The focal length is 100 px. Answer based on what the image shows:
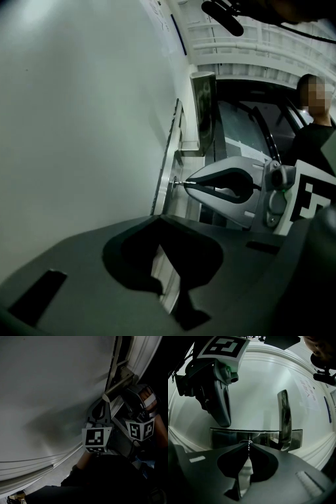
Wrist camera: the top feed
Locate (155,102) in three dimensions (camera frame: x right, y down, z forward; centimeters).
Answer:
(-1.6, -8.7, 11.7)

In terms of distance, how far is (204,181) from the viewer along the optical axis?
14.5 cm

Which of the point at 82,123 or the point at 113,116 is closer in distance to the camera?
the point at 82,123

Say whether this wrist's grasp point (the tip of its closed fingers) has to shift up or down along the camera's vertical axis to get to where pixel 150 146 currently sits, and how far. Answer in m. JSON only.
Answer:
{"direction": "up", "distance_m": 0.077}

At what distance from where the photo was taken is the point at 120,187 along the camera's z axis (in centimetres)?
7.2

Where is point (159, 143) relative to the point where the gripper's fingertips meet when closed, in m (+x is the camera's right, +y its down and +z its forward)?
(-0.009, -0.087, 0.024)

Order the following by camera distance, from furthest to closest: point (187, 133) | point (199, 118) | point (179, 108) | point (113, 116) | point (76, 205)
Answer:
1. point (187, 133)
2. point (179, 108)
3. point (199, 118)
4. point (113, 116)
5. point (76, 205)

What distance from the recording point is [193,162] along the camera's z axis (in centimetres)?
24.5

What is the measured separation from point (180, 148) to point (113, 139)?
5.03 inches

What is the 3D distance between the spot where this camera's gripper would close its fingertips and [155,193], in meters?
0.029

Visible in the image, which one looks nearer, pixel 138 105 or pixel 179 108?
pixel 138 105

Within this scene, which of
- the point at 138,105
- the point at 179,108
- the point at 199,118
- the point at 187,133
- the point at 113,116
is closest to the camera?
the point at 113,116

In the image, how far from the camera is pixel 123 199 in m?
0.075

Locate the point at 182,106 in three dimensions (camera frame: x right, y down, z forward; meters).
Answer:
(0.037, -0.150, 0.220)

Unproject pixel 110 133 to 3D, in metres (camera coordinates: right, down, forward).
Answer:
(-0.040, -0.024, 0.060)

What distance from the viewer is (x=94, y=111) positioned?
0.046 metres

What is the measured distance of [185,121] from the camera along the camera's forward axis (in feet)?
0.846

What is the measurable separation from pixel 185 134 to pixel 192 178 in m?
0.159

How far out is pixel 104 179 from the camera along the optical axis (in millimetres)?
58

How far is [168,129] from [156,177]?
8.8 cm

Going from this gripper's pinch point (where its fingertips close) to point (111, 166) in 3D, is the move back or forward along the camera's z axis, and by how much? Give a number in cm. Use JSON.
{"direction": "back", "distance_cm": 4.7}

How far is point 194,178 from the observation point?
15.0 cm

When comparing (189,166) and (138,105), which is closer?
(138,105)

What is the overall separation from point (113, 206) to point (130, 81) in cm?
11.1

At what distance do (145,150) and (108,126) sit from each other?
1.96 inches

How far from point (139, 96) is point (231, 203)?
16.4 centimetres

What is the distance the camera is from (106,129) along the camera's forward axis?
0.056 metres
